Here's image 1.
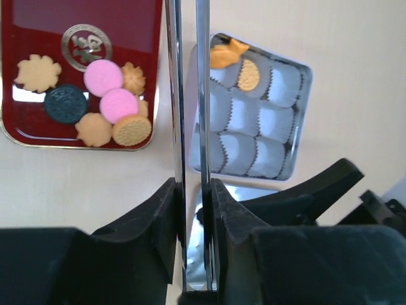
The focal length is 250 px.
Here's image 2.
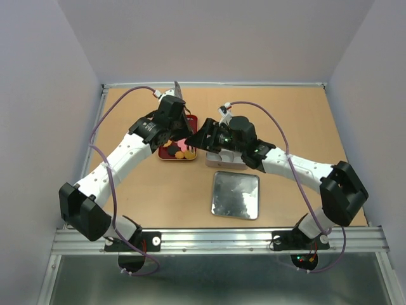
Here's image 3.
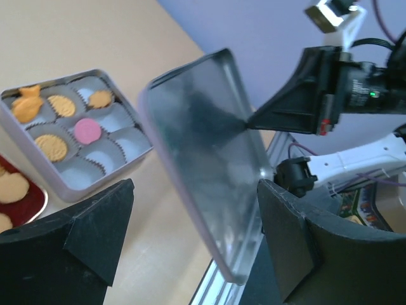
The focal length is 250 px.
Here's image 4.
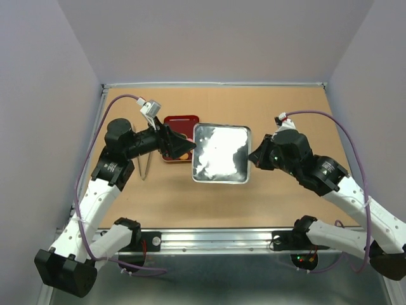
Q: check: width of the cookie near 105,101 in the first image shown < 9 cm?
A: Yes.
